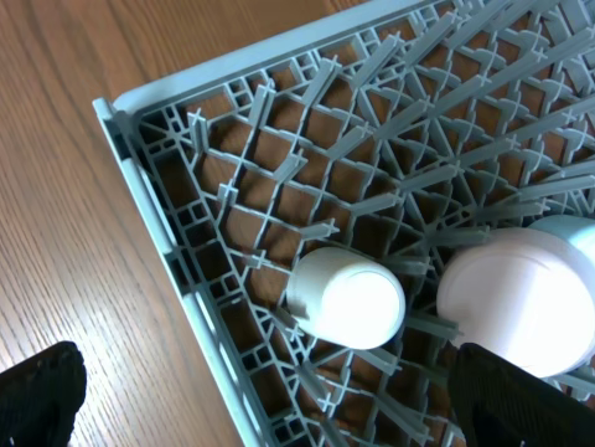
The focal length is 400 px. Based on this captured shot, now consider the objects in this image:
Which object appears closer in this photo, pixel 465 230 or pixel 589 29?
pixel 465 230

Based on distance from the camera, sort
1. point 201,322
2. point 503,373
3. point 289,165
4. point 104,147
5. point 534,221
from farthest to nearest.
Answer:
1. point 534,221
2. point 104,147
3. point 289,165
4. point 201,322
5. point 503,373

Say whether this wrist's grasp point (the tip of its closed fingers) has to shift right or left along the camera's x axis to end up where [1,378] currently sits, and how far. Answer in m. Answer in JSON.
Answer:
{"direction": "left", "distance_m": 0.045}

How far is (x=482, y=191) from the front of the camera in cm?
40.2

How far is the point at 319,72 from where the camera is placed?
1.192ft

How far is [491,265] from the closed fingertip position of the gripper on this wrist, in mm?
266

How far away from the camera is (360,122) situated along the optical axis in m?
0.382

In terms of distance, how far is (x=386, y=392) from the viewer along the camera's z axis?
14.39 inches

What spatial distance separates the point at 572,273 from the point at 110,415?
0.372 metres

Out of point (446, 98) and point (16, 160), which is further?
point (446, 98)

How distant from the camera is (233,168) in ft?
1.189

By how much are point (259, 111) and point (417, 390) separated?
29.1cm

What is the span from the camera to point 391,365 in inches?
11.32

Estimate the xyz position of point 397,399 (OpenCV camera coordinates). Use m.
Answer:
(0.091, 0.162, 0.378)

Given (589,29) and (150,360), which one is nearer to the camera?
(150,360)

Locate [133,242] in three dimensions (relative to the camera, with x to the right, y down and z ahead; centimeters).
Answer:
(-14.6, 1.7, 34.5)

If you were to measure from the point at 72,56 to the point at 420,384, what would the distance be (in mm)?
435

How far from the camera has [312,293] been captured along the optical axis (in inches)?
11.17

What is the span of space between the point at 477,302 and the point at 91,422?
12.99 inches

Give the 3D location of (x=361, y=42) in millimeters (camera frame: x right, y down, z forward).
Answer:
(60, -171, 388)

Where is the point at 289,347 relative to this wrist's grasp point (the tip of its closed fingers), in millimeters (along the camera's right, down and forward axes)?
(2, 74, 257)

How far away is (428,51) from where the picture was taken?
1.310 feet

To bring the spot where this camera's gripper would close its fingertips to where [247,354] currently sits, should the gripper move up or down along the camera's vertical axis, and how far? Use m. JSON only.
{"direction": "down", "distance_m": 0.080}

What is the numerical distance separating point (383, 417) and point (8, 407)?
14.20 inches

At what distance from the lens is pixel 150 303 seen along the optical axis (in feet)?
1.130

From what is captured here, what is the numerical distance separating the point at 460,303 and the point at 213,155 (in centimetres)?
23.8

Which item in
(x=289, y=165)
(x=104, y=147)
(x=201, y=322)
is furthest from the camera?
(x=104, y=147)
